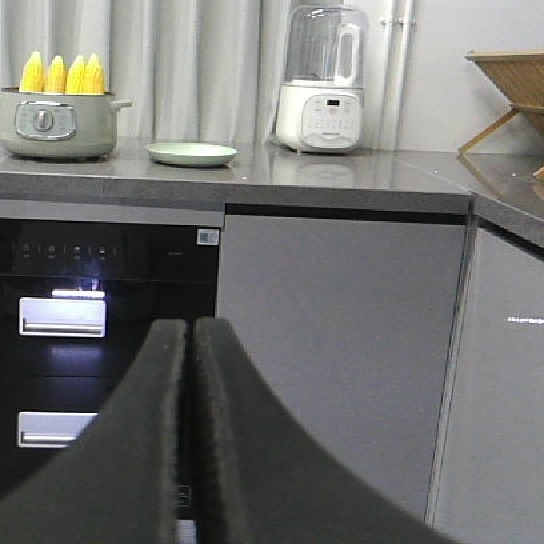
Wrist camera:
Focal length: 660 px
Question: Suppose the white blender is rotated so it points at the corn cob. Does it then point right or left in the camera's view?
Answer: left

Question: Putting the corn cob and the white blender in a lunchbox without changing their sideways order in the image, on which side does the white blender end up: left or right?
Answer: right

